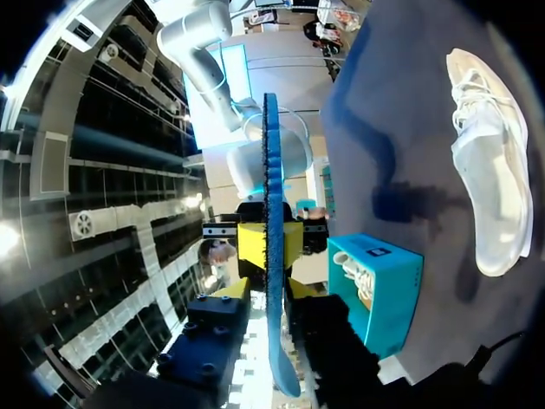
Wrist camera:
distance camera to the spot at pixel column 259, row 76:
198cm
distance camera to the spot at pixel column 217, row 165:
216cm
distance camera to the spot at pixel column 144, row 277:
370cm
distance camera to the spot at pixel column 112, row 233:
301cm
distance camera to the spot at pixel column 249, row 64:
196cm
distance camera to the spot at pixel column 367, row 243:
49cm
